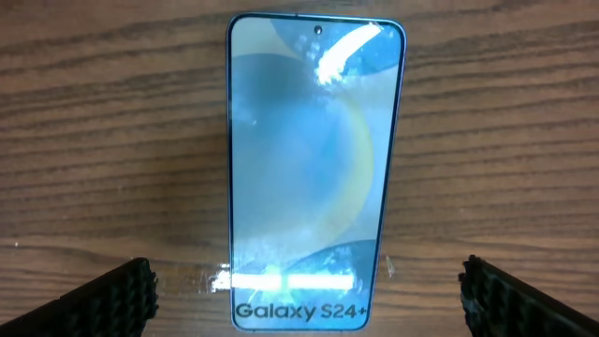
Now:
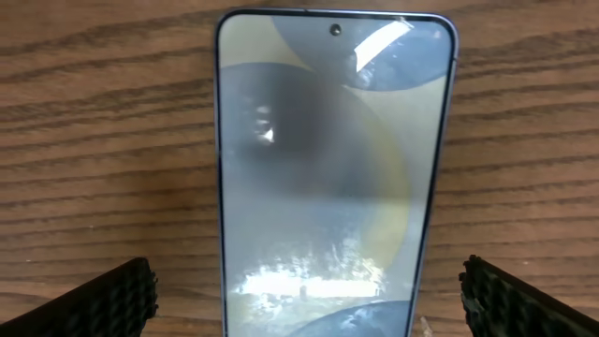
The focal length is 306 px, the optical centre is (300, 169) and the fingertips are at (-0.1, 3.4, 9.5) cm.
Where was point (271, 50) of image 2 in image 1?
[270, 44]
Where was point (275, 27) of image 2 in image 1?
[273, 27]
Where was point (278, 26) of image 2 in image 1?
[275, 27]
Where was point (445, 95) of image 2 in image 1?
[398, 79]
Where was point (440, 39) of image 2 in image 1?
[393, 38]
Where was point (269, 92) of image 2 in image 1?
[268, 77]
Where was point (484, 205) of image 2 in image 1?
[430, 165]
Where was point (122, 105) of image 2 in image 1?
[150, 86]
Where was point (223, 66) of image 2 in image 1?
[233, 56]
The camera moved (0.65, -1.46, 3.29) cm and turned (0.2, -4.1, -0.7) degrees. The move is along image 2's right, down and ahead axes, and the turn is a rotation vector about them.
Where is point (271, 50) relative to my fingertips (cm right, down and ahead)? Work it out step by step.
In image 1: (270, 44)
Lens distortion: small
With the camera's turn undone = (270, 44) rotated by (-0.2, 4.1, 0.7) degrees = (294, 46)
Parallax in x = 294 - 271 = 23 px
Pixels from centre = 294 - 300 = -6 px
Depth = (focal length * move right - pixels from centre * move ahead) / parallax = (306 * 0.65 - (-6) * 3.29) / 23 = (198.9 - (-19.74)) / 23 = 218.64 / 23 = 9.5 cm
Right of the camera = (x - centre x) * depth / focal length = (271 - 300) * 9.5 / 306 = -0.9 cm
Down from the camera = (y - centre y) * depth / focal length = (50 - 169) * 9.5 / 306 = -3.7 cm
From the fingertips = (right, down, depth) - fingertips = (-0.9, -3.7, 9.5) - (-0.1, 3.4, 9.5) = (-0.8, -7.1, 0.0) cm
Would the fingertips close on that exact spot? no
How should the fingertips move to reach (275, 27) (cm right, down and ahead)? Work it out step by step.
In image 1: (273, 27)
Lens distortion: small
With the camera's turn undone = (273, 27) rotated by (-0.2, 4.1, 0.7) degrees = (297, 29)
Parallax in x = 297 - 275 = 22 px
Pixels from centre = 297 - 300 = -3 px
Depth = (focal length * move right - pixels from centre * move ahead) / parallax = (306 * 0.65 - (-3) * 3.29) / 22 = (198.9 - (-9.87)) / 22 = 208.77 / 22 = 9.5 cm
Right of the camera = (x - centre x) * depth / focal length = (275 - 300) * 9.5 / 306 = -0.8 cm
Down from the camera = (y - centre y) * depth / focal length = (27 - 169) * 9.5 / 306 = -4.4 cm
From the fingertips = (right, down, depth) - fingertips = (-0.8, -4.4, 9.5) - (-0.1, 3.4, 9.5) = (-0.7, -7.8, 0.0) cm
Would the fingertips close on that exact spot? no
